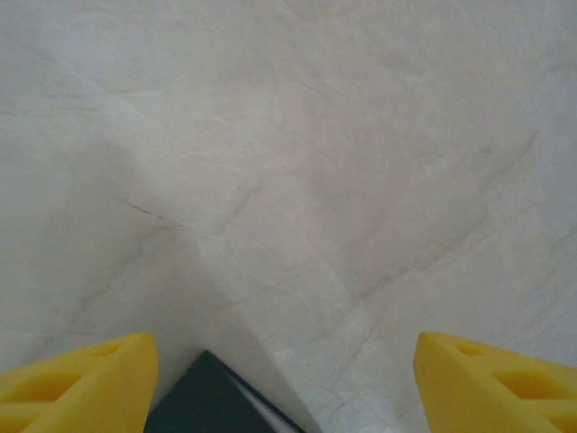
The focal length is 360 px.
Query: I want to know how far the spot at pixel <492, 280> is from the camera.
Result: approx. 32.3 cm
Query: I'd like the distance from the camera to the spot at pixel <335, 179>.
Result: approx. 23.2 cm
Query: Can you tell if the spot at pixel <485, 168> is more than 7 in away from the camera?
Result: yes
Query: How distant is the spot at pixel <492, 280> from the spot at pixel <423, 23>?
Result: approx. 23.0 cm
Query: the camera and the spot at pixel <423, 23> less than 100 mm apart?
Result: no
